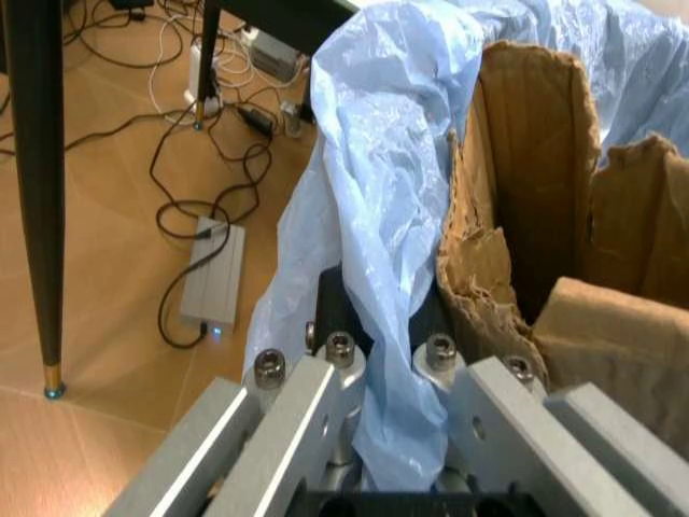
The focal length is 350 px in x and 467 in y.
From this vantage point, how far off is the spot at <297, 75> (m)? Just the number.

1.546

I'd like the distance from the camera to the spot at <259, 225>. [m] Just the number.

1.124

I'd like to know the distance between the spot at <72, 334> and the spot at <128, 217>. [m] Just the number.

0.284

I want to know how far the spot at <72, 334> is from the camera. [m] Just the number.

0.782

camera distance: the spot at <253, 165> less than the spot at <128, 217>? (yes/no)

no

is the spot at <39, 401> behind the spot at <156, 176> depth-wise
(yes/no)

no

